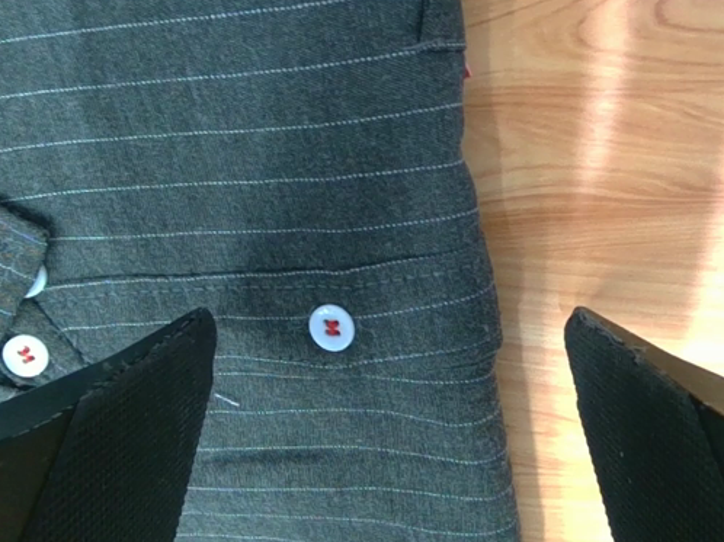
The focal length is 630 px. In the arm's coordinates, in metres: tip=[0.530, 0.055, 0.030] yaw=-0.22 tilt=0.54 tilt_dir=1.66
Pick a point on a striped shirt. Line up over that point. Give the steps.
Striped shirt: pixel (221, 111)
Where the gripper would land: (393, 310)
Offset right in the picture: about -0.038 m
Offset up in the picture: about 0.047 m
Picture right, in the arm's axes = (cos(yaw), sin(yaw)) = (cos(-0.22), sin(-0.22)) = (0.976, -0.218)
Picture up, in the arm's axes = (-sin(yaw), cos(yaw)) = (0.218, 0.976)
Move = offset right * picture right + offset up * picture up = -0.038 * (0.976, -0.218) + 0.047 * (0.218, 0.976) = (-0.027, 0.054) m
Goal = tip + move = (0.530, 0.055) + (-0.027, 0.054) = (0.503, 0.109) m
Distance to move = sqrt((-0.027)^2 + 0.054^2) = 0.060 m
Lined up to begin with (within 0.02 m)? 0.060 >= 0.02, so no
